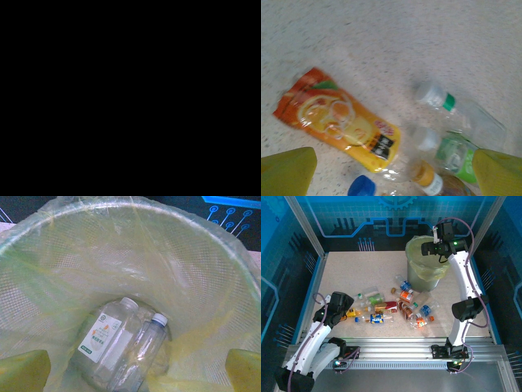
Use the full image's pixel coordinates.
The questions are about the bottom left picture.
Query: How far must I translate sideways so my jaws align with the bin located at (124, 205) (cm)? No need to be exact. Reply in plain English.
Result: 1 cm to the left, approximately.
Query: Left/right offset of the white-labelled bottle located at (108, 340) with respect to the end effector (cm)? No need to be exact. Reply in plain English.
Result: My estimate is 5 cm to the left.
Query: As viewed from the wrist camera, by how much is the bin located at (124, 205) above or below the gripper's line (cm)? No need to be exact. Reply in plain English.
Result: 7 cm up in the wrist view.
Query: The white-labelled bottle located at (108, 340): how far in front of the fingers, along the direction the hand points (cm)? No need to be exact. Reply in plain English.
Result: Approx. 19 cm.
